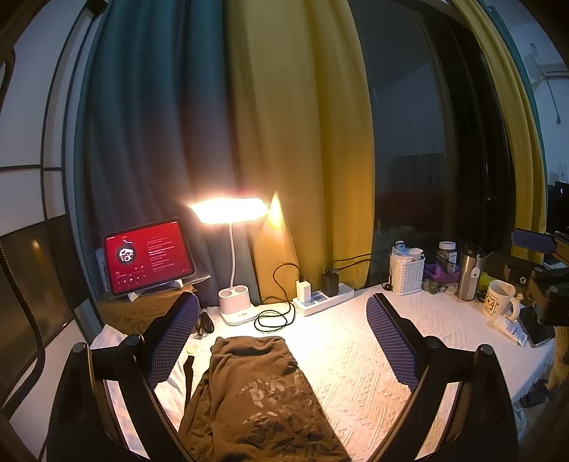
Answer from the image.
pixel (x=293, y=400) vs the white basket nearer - Pixel (x=293, y=400)
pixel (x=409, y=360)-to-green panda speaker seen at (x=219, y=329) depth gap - No green panda speaker in this image
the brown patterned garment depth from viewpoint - 29.4 centimeters
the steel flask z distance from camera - 44.3 centimeters
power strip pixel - (x=322, y=299)
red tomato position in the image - No red tomato visible
